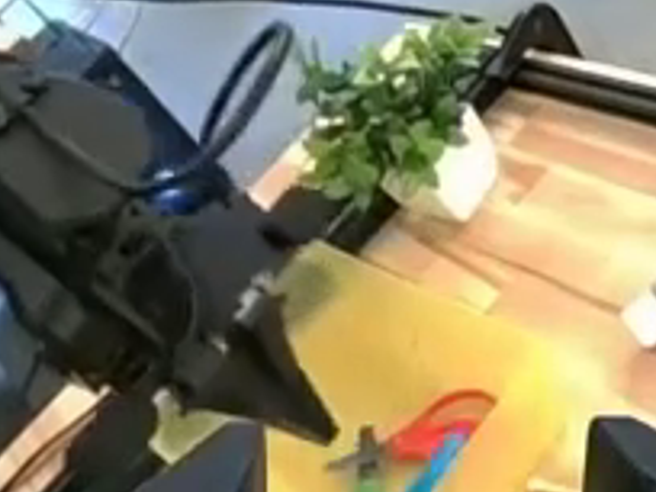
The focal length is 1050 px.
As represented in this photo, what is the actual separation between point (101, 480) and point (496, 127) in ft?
1.364

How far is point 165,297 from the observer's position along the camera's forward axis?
1.599ft

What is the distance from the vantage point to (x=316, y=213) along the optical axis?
0.868 metres

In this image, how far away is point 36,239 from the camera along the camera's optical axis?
480 mm

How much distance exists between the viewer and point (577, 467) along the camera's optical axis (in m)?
0.589

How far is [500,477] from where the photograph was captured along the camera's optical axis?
1.945ft

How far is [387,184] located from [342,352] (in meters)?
0.126

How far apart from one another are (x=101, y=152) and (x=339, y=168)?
11.82 inches

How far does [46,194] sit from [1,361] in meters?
2.255

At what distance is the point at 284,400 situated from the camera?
1.742ft

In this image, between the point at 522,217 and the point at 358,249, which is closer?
the point at 522,217

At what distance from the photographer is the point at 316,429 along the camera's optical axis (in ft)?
1.788

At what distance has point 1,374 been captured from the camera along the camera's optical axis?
2.526 metres

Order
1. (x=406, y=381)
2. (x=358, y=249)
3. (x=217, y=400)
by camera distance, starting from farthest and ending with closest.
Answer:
1. (x=358, y=249)
2. (x=406, y=381)
3. (x=217, y=400)

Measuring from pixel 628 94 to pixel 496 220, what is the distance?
13.0 centimetres

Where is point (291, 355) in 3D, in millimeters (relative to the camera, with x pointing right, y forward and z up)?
(-19, 532, -56)

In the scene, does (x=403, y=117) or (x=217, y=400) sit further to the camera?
(x=403, y=117)

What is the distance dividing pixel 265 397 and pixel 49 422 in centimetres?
44.5

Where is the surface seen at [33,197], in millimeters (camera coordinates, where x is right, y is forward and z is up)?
(-122, 438, 20)

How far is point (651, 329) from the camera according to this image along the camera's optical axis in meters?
0.597

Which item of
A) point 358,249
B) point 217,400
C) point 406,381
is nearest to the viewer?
point 217,400

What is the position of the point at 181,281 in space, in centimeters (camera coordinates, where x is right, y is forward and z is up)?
(-6.7, 48.2, -1.7)
